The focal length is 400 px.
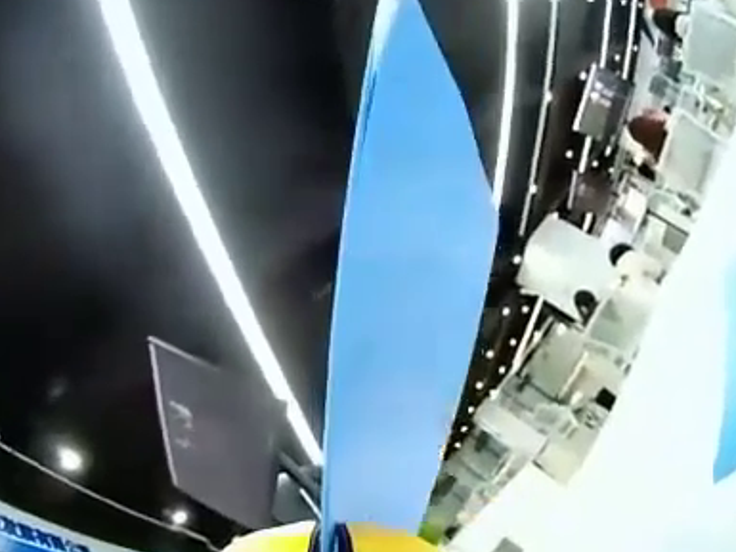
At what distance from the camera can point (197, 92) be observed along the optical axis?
1.88m

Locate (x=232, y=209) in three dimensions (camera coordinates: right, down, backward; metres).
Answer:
(-0.820, -0.432, -2.380)

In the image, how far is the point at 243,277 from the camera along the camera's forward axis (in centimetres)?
257.3

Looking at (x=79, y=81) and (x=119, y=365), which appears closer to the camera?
(x=79, y=81)

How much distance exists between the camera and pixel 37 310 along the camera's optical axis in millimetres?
1574

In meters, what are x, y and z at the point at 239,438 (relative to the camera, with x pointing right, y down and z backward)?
(-0.285, 0.360, -0.821)

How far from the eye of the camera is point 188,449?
0.91 meters

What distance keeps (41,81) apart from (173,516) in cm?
348.8

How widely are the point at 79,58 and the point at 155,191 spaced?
2.796ft

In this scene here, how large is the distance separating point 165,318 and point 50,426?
3.426 feet

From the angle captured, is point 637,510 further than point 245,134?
No

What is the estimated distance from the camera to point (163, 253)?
6.788 feet

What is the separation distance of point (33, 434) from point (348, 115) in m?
2.96

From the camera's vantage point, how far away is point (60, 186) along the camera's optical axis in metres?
1.48

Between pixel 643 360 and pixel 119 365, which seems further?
pixel 119 365

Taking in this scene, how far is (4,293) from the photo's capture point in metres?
1.40

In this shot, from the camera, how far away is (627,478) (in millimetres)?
318
